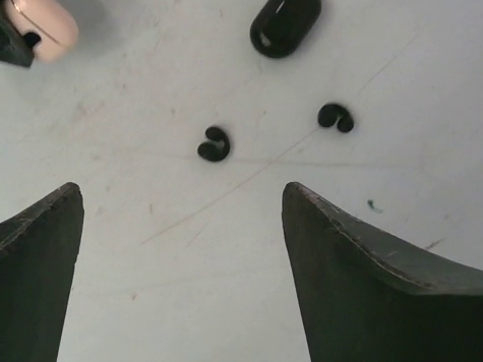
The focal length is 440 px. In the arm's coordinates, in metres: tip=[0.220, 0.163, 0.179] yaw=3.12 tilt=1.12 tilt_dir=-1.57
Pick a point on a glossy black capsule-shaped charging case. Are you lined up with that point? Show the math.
Glossy black capsule-shaped charging case: at (282, 24)
Going straight down, the gripper lands at: (199, 221)
Gap right in the picture ≈ 0.065 m
Gap up in the picture ≈ 0.141 m
Picture right, in the arm's axes = (cos(yaw), sin(yaw)) = (cos(3.12), sin(3.12)) = (-1.000, 0.022)
Picture up, in the arm's axes = (-sin(yaw), cos(yaw)) = (-0.022, -1.000)
Move = gap right * picture right + gap up * picture up = 0.065 * (-1.000, 0.022) + 0.141 * (-0.022, -1.000) = (-0.068, -0.140) m
Goal = tip + move = (0.220, 0.163) + (-0.068, -0.140) = (0.152, 0.023) m
Length of the move = sqrt((-0.068)^2 + (-0.140)^2) = 0.156 m
Lined up (within 0.02 m)? 0.156 >= 0.02, so no
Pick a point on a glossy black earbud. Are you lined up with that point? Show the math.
Glossy black earbud: at (213, 149)
Going straight down, the gripper lands at: (199, 221)
Gap right in the picture ≈ 0.011 m
Gap up in the picture ≈ 0.050 m
Picture right, in the arm's axes = (cos(yaw), sin(yaw)) = (cos(3.12), sin(3.12)) = (-1.000, 0.022)
Picture up, in the arm's axes = (-sin(yaw), cos(yaw)) = (-0.022, -1.000)
Move = gap right * picture right + gap up * picture up = 0.011 * (-1.000, 0.022) + 0.050 * (-0.022, -1.000) = (-0.012, -0.050) m
Goal = tip + move = (0.220, 0.163) + (-0.012, -0.050) = (0.208, 0.113) m
Length of the move = sqrt((-0.012)^2 + (-0.050)^2) = 0.051 m
Lined up (within 0.02 m)? 0.051 >= 0.02, so no
